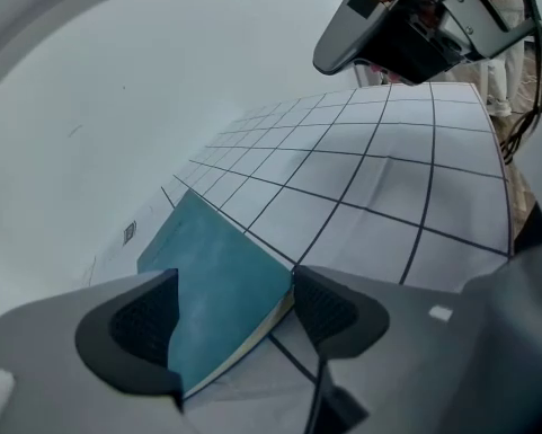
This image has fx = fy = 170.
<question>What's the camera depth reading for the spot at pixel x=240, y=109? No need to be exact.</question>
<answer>52 cm or so.</answer>
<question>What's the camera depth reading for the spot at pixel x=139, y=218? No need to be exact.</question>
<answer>36 cm or so.</answer>
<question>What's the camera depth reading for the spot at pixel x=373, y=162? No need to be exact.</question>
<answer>16 cm or so.</answer>
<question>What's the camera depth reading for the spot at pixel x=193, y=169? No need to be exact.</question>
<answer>38 cm or so.</answer>
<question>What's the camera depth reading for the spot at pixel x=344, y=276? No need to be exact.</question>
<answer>8 cm or so.</answer>
